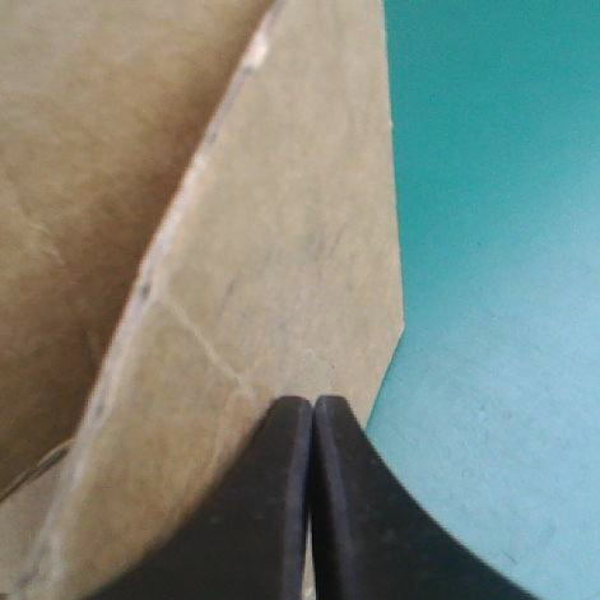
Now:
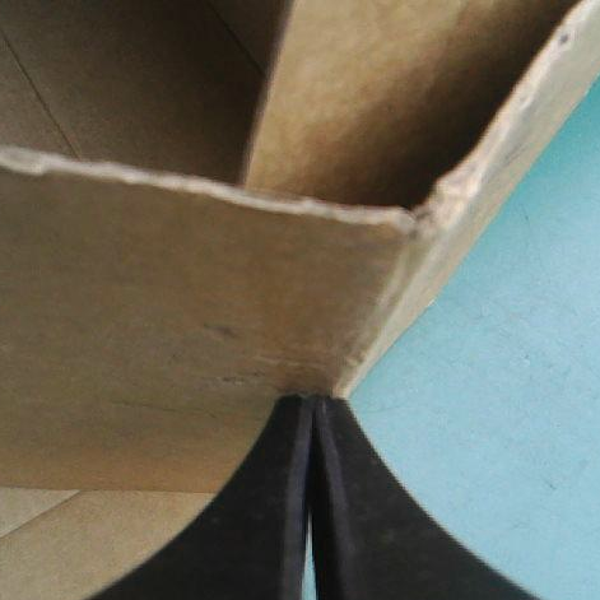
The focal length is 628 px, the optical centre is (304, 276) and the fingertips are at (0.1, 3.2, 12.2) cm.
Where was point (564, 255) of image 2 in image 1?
[525, 280]
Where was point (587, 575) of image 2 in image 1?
out of view
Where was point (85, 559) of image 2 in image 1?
out of view
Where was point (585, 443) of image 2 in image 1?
[553, 505]
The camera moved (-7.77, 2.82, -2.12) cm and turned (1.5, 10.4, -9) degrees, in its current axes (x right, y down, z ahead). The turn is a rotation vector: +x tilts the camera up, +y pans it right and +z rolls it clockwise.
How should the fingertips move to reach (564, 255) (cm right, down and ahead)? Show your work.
Match in image 1: (525, 280)
Lens distortion: small
With the camera's turn undone = (525, 280) rotated by (-1.5, -10.4, 9) degrees = (400, 320)
Shift in x = 400 - 564 = -164 px
Pixels from centre = 400 - 304 = 96 px
Depth = (focal length * move right - pixels from centre * move ahead) / shift = (628 * (-7.77) - 96 * (-2.12)) / (-164) = (-4879.56 - (-203.52)) / (-164) = -4676.04 / (-164) = 28.5 cm
Right of the camera = (x - centre x) * depth / focal length = (564 - 304) * 28.5 / 628 = 11.8 cm
Down from the camera = (y - centre y) * depth / focal length = (255 - 276) * 28.5 / 628 = -1.0 cm
From the fingertips = (right, down, depth) - fingertips = (11.8, -1.0, 28.5) - (0.1, 3.2, 12.2) = (11.7, -4.2, 16.3) cm
Between the fingers? no
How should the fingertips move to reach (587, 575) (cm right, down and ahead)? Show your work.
Match in image 1: out of view, so can't triangulate
Estimated depth: about 22.5 cm
Right of the camera: about 10.0 cm
Down from the camera: about 10.6 cm
From the fingertips = (right, down, depth) - fingertips = (10.0, 10.6, 22.5) - (0.1, 3.2, 12.2) = (9.9, 7.4, 10.3) cm
Between the fingers? no
